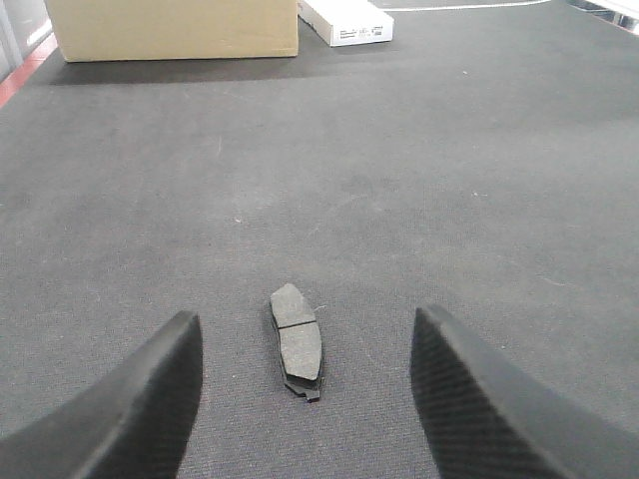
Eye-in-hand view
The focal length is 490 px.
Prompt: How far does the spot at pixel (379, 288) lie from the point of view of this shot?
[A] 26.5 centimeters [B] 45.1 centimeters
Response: B

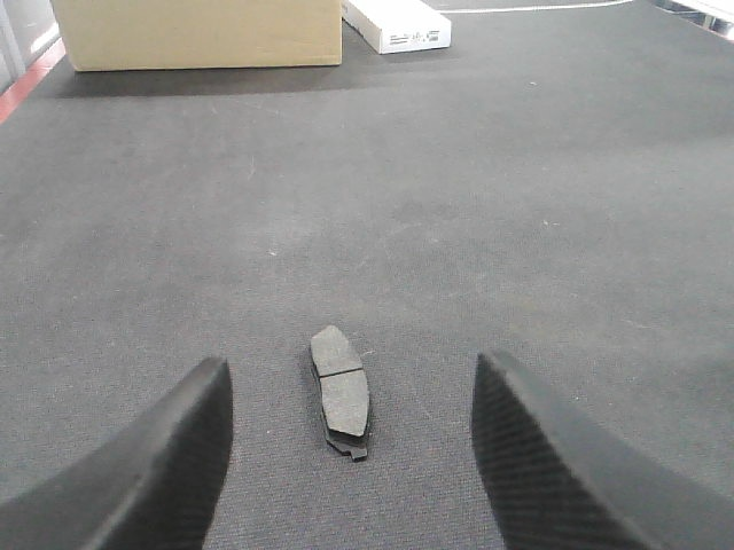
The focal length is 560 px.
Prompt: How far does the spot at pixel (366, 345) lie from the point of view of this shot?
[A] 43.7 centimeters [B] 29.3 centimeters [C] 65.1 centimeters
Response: A

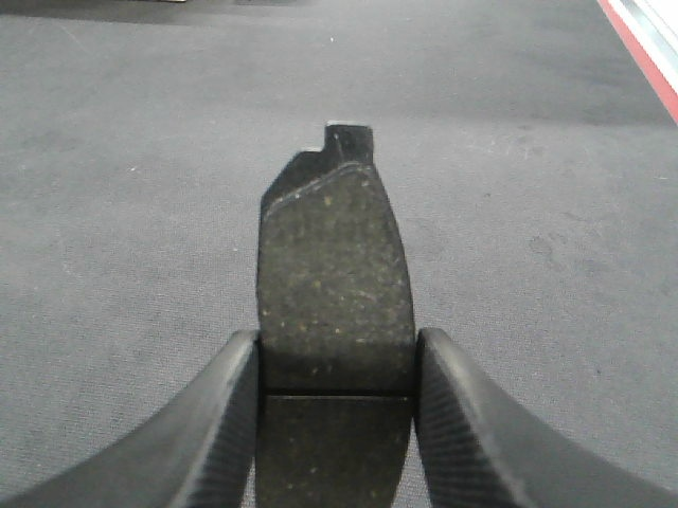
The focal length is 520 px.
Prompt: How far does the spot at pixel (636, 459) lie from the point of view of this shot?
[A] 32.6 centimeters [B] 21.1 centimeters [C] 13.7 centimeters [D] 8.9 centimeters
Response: A

